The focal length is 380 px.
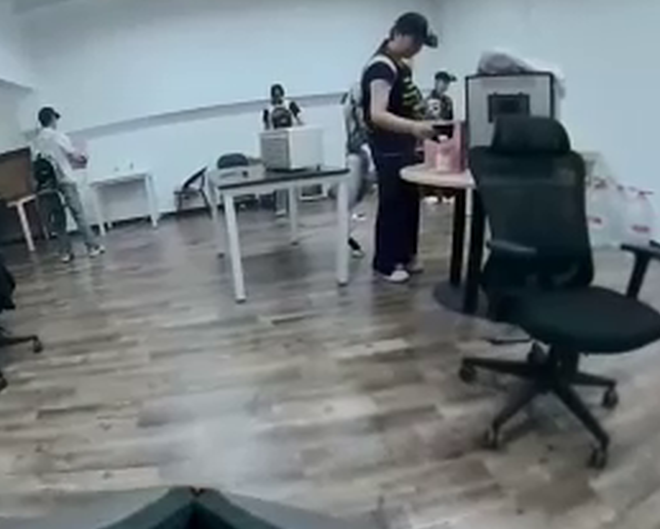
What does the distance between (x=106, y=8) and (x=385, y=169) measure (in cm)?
422.7

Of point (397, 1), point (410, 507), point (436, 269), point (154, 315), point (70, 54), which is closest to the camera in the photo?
point (410, 507)

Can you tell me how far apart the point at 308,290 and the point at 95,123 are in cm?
387.6

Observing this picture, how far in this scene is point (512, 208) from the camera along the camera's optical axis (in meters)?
1.525

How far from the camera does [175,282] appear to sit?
8.890ft

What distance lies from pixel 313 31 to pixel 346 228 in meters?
3.697

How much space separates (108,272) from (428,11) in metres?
5.426

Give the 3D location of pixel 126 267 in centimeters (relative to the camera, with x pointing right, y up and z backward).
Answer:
(-179.2, 0.8, -313.1)

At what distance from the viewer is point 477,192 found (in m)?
2.002

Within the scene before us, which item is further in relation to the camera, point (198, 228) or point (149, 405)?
point (198, 228)

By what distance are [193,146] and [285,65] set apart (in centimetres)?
161.8

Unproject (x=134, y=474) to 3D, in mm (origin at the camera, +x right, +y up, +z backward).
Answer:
(-604, -693, -1032)

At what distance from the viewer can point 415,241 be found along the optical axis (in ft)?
8.812

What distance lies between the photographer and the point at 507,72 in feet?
5.796

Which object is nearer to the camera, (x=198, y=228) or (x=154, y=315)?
(x=154, y=315)

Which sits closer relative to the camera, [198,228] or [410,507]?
[410,507]

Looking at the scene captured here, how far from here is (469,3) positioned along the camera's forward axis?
4492 millimetres

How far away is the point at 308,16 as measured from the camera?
4790mm

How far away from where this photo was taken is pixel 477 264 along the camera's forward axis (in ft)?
6.955

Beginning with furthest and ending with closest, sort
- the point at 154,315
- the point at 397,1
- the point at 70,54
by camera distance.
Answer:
1. the point at 397,1
2. the point at 70,54
3. the point at 154,315

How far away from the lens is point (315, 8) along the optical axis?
4787mm

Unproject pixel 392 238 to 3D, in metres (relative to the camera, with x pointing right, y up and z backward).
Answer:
(0.404, 0.164, -2.597)

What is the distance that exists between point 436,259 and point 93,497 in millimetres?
2698
